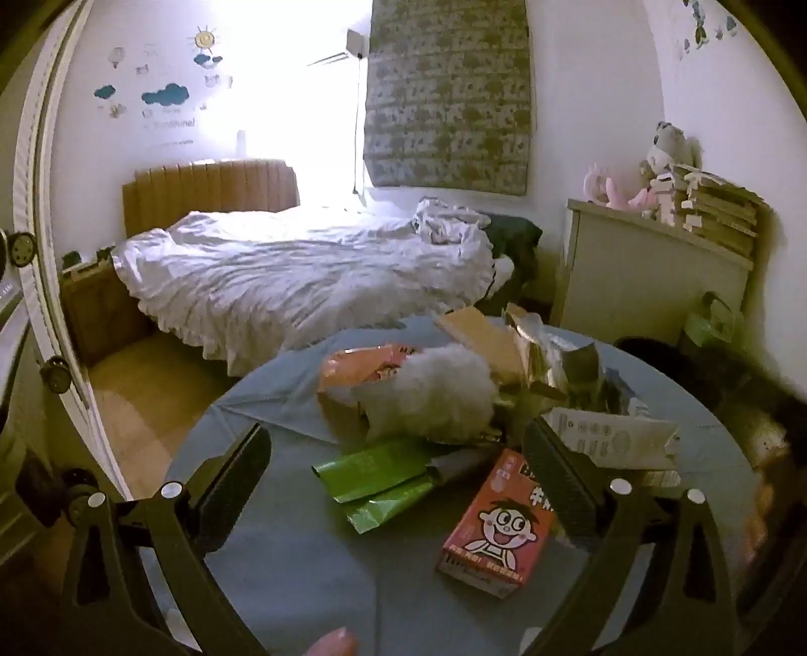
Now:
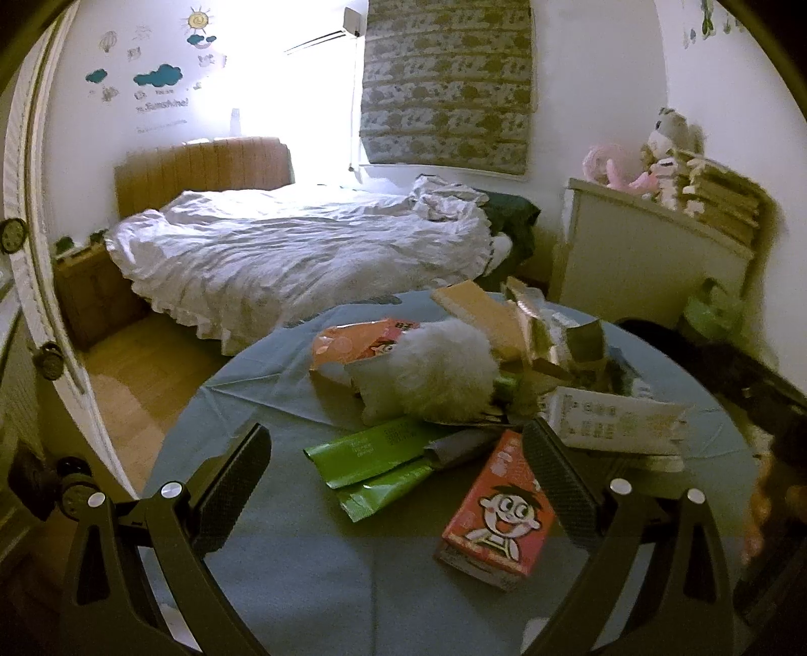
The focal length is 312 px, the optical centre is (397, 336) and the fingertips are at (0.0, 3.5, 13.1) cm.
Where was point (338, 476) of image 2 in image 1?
[344, 492]
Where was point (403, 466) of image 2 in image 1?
[406, 482]
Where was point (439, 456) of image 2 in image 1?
[440, 473]
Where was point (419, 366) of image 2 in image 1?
[421, 390]
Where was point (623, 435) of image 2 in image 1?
[617, 452]
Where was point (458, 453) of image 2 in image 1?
[458, 470]
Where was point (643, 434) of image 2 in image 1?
[637, 450]
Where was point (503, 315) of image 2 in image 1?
[502, 340]
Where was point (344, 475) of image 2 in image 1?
[350, 491]
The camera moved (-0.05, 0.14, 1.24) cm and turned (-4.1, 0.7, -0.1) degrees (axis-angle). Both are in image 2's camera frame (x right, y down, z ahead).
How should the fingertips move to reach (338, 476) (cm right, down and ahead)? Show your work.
Match in image 1: (344, 492)
Lens distortion: too large to triangulate
Depth ≈ 16.2 cm
Right of the camera ≈ -3.4 cm
Down from the camera ≈ 7.9 cm
Offset = (right, down, depth) - fingertips = (-3.4, 7.9, 16.2) - (0.0, 3.5, 13.1) = (-3.4, 4.4, 3.1) cm
Between the fingers? no
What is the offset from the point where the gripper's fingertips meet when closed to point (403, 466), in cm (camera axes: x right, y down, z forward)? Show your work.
Match in image 1: (406, 482)
Lens distortion: too large to triangulate
Depth ≈ 17.5 cm
Right of the camera ≈ 0.4 cm
Down from the camera ≈ 7.7 cm
Offset = (right, down, depth) - fingertips = (0.4, 7.7, 17.5) - (0.0, 3.5, 13.1) = (0.4, 4.2, 4.4) cm
Between the fingers? no
